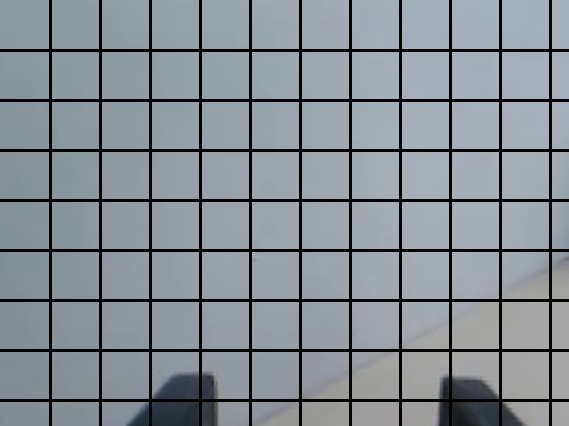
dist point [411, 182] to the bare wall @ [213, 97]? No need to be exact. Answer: 0.24 meters
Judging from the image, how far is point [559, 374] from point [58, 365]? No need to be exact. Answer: 0.46 meters
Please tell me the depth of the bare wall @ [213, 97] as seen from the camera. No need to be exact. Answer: 0.62 meters
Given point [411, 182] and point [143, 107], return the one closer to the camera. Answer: point [143, 107]
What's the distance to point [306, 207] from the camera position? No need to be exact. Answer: 0.71 meters
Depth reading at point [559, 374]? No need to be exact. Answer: 0.78 meters
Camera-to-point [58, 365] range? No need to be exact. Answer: 0.62 meters
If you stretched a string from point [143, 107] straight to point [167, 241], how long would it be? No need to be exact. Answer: 0.11 meters
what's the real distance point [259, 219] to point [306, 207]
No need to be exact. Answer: 0.05 meters
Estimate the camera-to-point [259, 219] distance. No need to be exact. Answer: 0.69 meters
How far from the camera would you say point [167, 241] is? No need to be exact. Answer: 0.64 meters
